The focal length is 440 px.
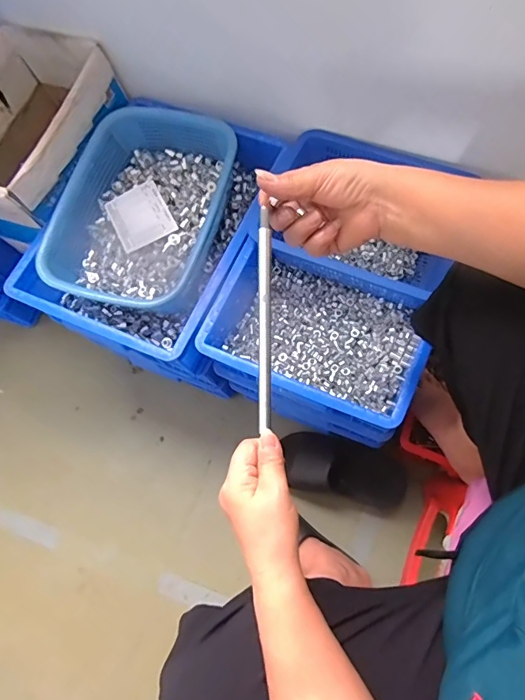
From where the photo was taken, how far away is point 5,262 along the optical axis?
3.043ft

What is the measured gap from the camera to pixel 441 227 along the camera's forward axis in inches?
14.36

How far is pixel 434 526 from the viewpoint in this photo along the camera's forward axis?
68.5 cm

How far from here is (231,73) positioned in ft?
2.384

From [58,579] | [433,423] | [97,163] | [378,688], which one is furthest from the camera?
[58,579]

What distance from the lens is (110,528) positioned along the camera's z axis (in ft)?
2.906

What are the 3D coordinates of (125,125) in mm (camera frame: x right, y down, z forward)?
(-225, -378, 780)

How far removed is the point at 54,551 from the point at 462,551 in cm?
78.1

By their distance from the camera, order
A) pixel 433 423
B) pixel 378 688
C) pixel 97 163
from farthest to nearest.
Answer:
pixel 97 163 > pixel 433 423 > pixel 378 688

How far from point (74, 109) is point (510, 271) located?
681 millimetres

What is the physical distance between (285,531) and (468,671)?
162 millimetres

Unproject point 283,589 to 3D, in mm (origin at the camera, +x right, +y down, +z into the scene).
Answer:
(19, 195, 353)

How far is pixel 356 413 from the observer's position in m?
0.569

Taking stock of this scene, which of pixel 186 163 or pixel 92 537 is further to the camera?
pixel 92 537

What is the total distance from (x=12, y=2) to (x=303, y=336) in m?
0.710

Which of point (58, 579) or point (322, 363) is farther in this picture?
point (58, 579)

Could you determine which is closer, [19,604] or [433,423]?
[433,423]

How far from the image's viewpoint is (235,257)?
668 millimetres

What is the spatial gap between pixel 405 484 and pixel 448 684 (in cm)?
54.5

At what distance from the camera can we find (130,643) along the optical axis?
80.5 cm

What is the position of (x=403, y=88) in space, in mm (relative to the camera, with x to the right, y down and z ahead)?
(212, -384, 641)

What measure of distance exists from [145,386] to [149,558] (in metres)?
0.339

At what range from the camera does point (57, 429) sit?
3.153 ft
